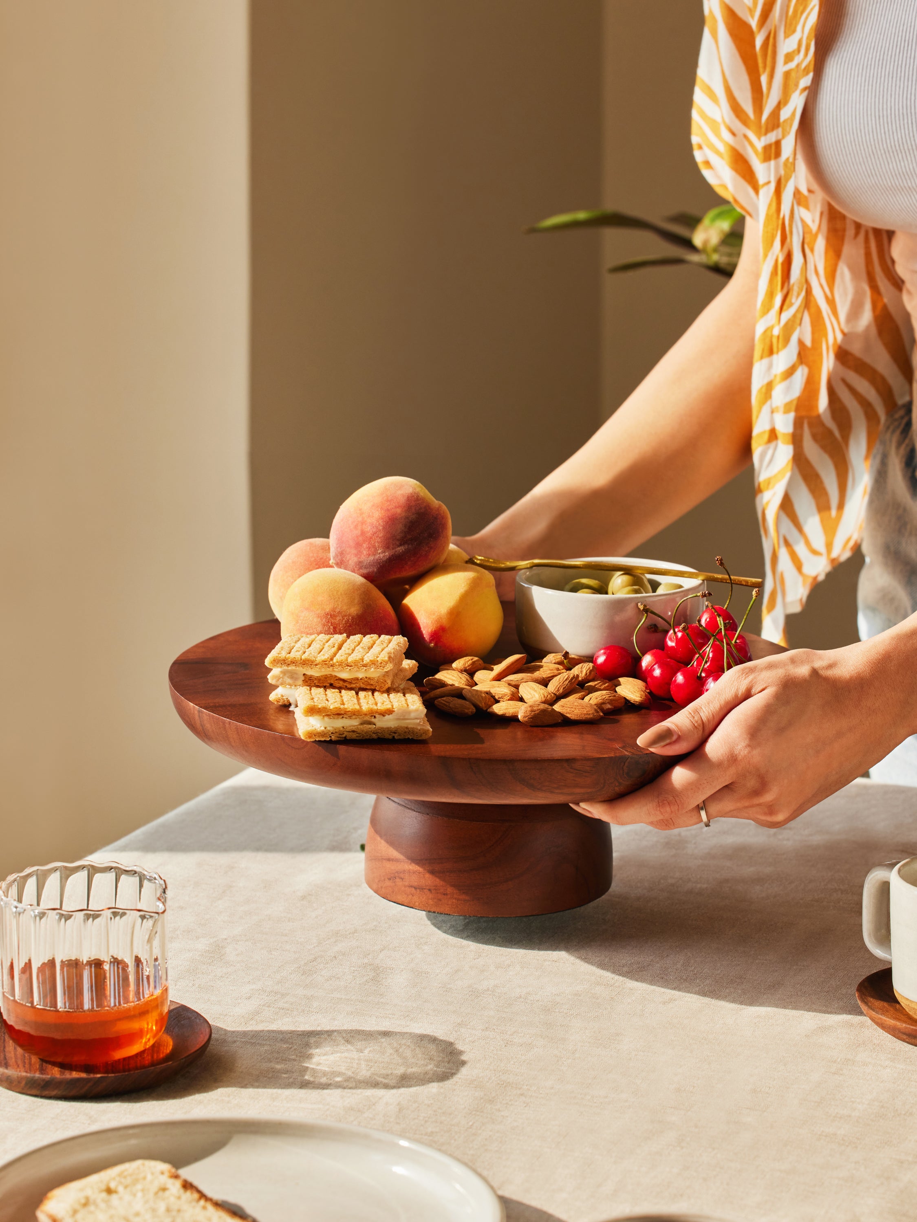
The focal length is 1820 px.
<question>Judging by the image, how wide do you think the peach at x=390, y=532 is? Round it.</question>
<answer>That'd be about 7 centimetres.</answer>
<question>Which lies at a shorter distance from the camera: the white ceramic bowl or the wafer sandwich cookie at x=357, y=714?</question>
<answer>Going with the wafer sandwich cookie.</answer>
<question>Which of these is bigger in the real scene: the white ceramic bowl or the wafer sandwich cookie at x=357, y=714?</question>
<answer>Looks like the white ceramic bowl.</answer>
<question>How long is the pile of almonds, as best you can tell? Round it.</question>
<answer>About 12 centimetres, I think.</answer>
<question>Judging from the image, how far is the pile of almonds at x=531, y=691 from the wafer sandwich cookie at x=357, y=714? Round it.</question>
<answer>Somewhere around 10 centimetres.</answer>
